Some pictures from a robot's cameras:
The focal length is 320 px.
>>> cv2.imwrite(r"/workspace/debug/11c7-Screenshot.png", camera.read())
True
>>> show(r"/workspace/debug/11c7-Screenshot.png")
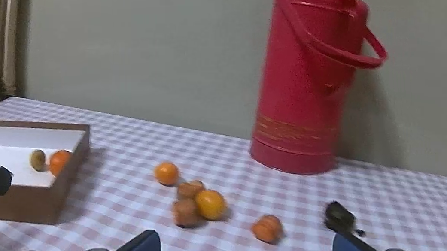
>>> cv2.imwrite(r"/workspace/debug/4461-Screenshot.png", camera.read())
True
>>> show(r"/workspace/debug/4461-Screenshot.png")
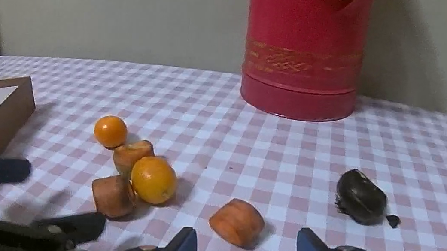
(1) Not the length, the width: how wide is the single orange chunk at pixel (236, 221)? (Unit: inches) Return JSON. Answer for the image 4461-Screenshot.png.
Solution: {"value_in": 1.3}
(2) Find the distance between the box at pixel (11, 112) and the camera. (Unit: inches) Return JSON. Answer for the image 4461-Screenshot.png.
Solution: {"value_in": 11.0}
